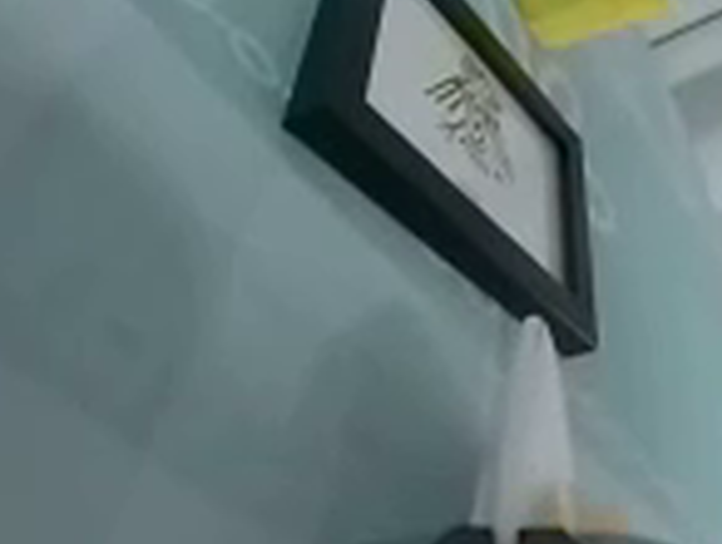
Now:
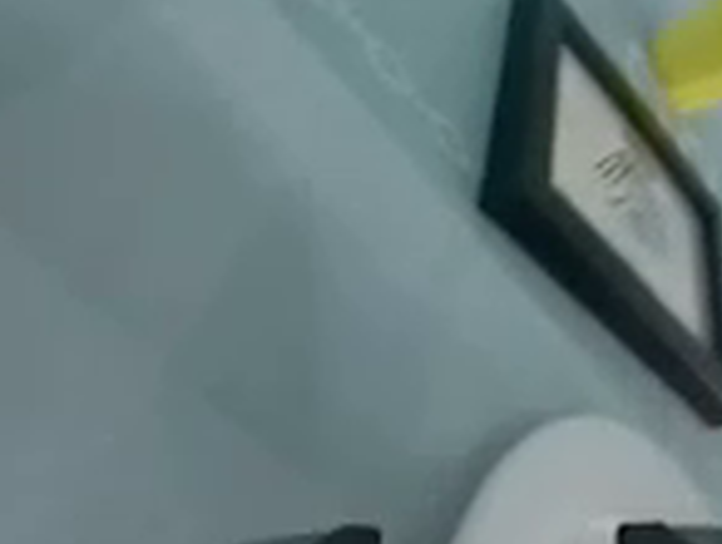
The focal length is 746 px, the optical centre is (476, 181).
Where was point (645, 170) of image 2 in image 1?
[490, 99]
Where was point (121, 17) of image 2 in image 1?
out of view
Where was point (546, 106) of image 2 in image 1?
[367, 24]
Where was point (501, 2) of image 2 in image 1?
out of view
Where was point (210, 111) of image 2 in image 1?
out of view
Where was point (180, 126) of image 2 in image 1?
out of view
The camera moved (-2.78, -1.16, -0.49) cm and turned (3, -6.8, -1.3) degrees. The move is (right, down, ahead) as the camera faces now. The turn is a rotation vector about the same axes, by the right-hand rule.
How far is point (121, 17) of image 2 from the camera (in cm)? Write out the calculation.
In image 1: out of view, so can't triangulate
Estimated depth ~ 13.2 cm
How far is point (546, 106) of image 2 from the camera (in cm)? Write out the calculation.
In image 1: (367, 24)
Lens distortion: small
Without the rotation = (367, 24) rotated by (-3, 6.8, 1.3) degrees = (460, 64)
Parallax in x = 460 - 546 = -86 px
Pixels from centre = 460 - 476 = -16 px
Depth = (focal length * move right - pixels from centre * move ahead) / parallax = (746 * (-2.78) - (-16) * (-0.49)) / (-86) = (-2073.88 - 7.84) / (-86) = -2081.72 / (-86) = 24.2 cm
